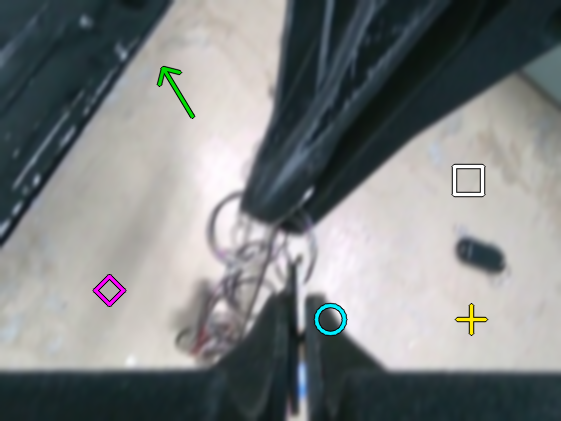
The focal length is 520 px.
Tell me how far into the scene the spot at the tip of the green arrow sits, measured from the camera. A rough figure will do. approx. 38 cm
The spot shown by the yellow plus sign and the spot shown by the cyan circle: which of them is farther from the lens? the spot shown by the yellow plus sign
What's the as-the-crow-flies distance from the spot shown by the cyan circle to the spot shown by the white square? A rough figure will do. approx. 38 cm
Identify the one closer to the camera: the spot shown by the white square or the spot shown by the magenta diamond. the spot shown by the magenta diamond
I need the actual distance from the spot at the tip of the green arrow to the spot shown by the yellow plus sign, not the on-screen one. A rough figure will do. approx. 31 cm
